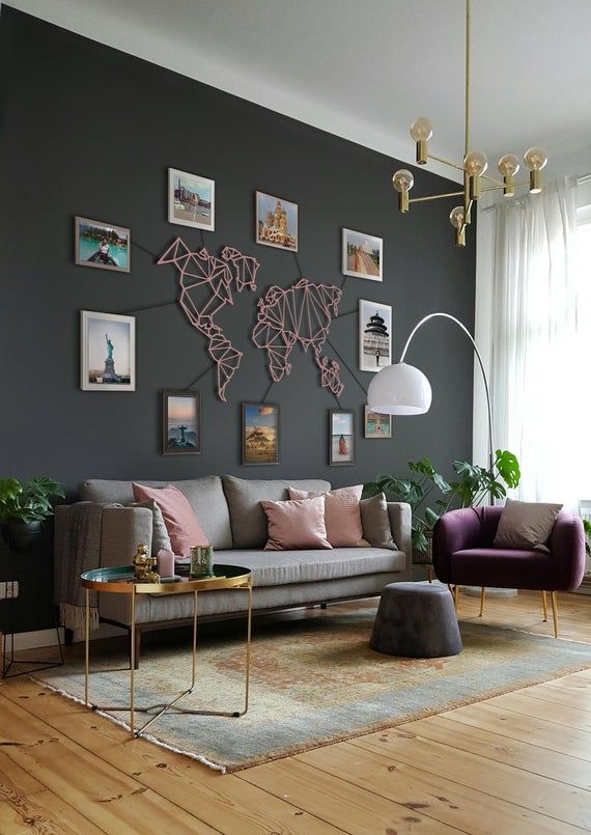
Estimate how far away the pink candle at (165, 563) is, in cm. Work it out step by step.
Endpoints: (165, 549), (166, 578)
Real span ~ 11.6 cm
Apparent span = sqrt((166 - 165)**2 + (578 - 549)**2) = 29 px
Focal length ~ 840 px
Distance from the camera = focal length * real span / apparent span = 840 * 11.6 / 29 = 336.0 cm
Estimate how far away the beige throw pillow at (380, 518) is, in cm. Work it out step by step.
Endpoints: (379, 493), (392, 550)
Real span ~ 38.4 cm
Apparent span = sqrt((392 - 379)**2 + (550 - 493)**2) = 58 px
Distance from the camera = focal length * real span / apparent span = 840 * 38.4 / 58 = 556.1 cm
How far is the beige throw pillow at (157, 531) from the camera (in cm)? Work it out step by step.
Endpoints: (134, 499), (158, 552)
Real span ~ 29.6 cm
Apparent span = sqrt((158 - 134)**2 + (552 - 499)**2) = 58 px
Distance from the camera = focal length * real span / apparent span = 840 * 29.6 / 58 = 428.7 cm
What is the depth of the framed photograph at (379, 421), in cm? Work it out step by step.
Endpoints: (366, 405), (366, 438)
Real span ~ 26.8 cm
Apparent span = 438 - 405 = 33 px
Distance from the camera = focal length * real span / apparent span = 840 * 26.8 / 33 = 682.2 cm
